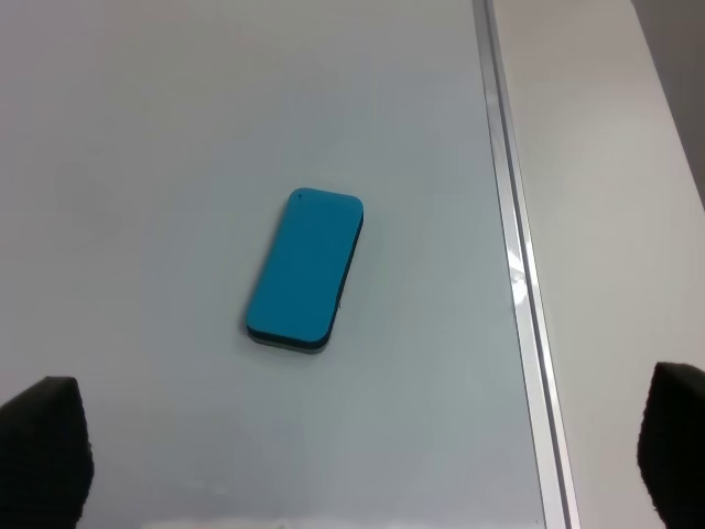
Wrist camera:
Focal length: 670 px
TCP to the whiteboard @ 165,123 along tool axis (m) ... 0.403
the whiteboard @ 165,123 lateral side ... left
